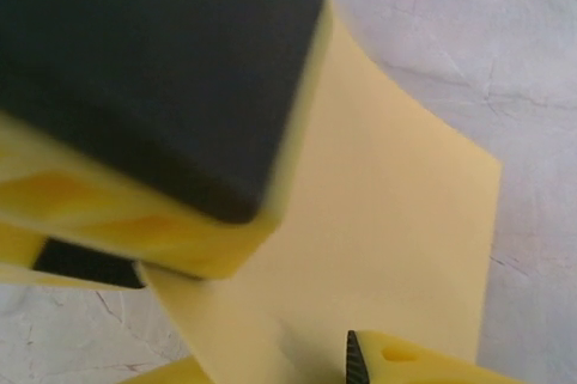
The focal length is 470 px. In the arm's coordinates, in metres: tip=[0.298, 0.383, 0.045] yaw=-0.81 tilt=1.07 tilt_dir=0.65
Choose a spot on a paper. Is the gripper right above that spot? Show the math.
Paper: pixel (398, 200)
Spot straight below the gripper: (295, 382)
Offset right in the picture ≈ 0.034 m
Offset up in the picture ≈ 0.057 m
Picture right, in the arm's axes = (cos(yaw), sin(yaw)) = (cos(-0.81), sin(-0.81)) = (0.689, -0.724)
Picture up, in the arm's axes = (-sin(yaw), cos(yaw)) = (0.724, 0.689)
Move = offset right × picture right + offset up × picture up = 0.034 × (0.689, -0.724) + 0.057 × (0.724, 0.689) = (0.065, 0.015) m
New position = tip + move = (0.298, 0.383) + (0.065, 0.015) = (0.363, 0.398) m
Distance to move = √(0.065² + 0.015²) = 0.067 m
Lined up (within 0.02 m)? 0.067 ≥ 0.02, so no
